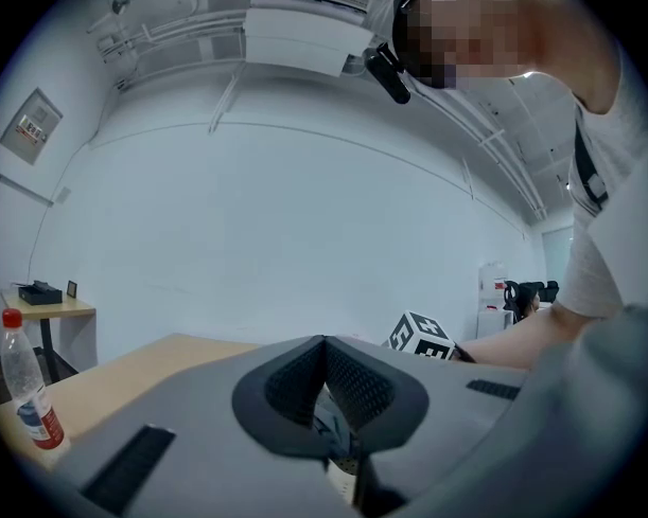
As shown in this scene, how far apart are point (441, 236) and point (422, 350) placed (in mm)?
1388

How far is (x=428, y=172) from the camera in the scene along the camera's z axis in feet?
4.237

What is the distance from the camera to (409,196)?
115.4cm

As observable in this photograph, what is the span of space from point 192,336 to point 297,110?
5.702ft

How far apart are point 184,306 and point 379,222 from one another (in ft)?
4.183

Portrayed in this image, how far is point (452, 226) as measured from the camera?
49.55 inches

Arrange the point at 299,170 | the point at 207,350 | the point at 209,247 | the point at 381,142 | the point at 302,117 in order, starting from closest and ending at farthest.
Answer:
1. the point at 207,350
2. the point at 209,247
3. the point at 299,170
4. the point at 302,117
5. the point at 381,142

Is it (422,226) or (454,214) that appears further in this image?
(454,214)

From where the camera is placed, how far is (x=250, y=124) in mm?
908

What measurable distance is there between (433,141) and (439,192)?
2.710ft

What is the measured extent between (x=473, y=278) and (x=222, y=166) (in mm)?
2318

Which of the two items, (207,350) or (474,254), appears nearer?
(207,350)

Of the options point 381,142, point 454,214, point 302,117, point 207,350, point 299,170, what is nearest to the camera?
point 207,350

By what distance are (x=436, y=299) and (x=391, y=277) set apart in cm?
48.1

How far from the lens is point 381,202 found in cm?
106.5

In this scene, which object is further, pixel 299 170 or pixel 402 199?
pixel 402 199

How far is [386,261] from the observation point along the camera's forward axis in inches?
39.53

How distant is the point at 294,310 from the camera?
2.696 feet

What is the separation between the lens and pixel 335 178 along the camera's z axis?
3.286 ft

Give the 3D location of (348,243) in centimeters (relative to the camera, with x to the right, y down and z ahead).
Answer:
(14.7, -9.6, 95.4)

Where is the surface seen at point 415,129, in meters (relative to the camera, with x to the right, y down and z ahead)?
(1.050, -1.495, 1.393)

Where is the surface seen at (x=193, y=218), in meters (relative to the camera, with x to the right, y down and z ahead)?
(-0.740, -0.227, 0.748)

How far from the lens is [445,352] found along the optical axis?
165 millimetres
